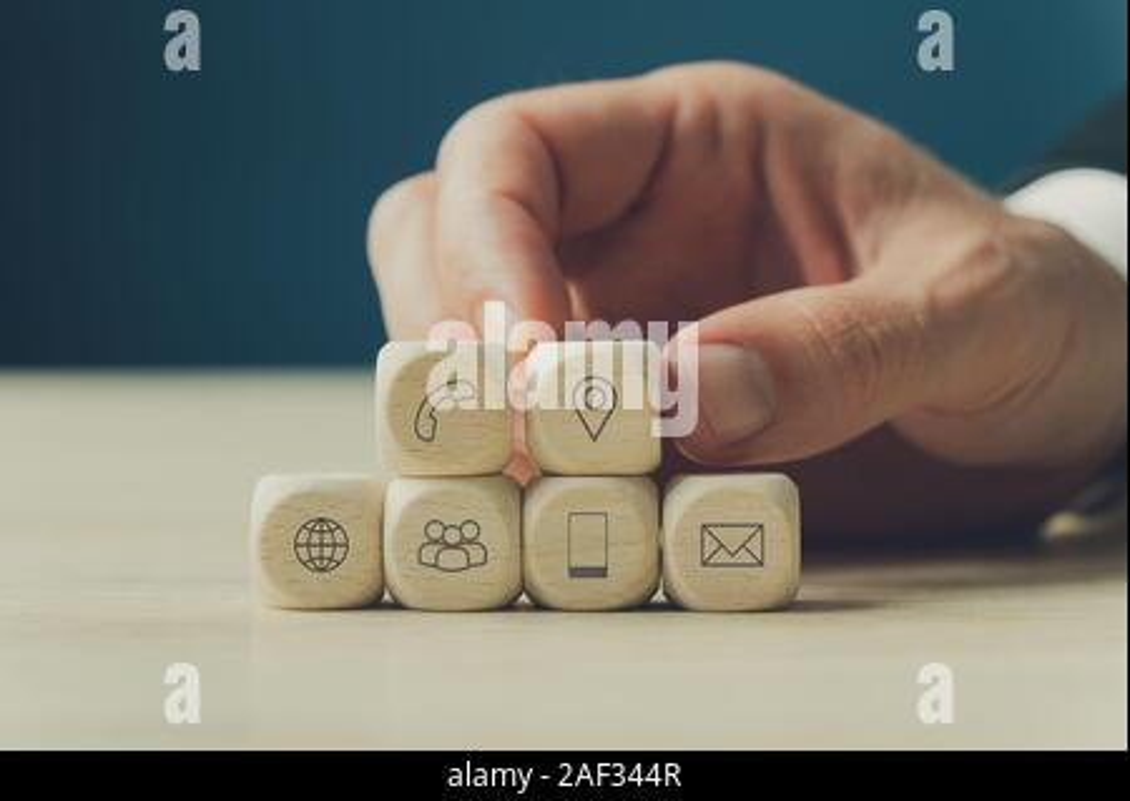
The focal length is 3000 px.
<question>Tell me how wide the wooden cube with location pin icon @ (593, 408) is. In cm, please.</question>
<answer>2.8cm</answer>
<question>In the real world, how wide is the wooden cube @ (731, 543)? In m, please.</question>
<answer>roughly 0.027m</answer>
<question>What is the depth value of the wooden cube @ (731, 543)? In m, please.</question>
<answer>Depth: 0.557m.</answer>
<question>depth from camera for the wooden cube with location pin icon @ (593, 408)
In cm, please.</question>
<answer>55.1cm, roughly.</answer>
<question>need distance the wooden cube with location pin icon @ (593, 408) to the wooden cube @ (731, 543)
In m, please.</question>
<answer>Approximately 0.036m.</answer>
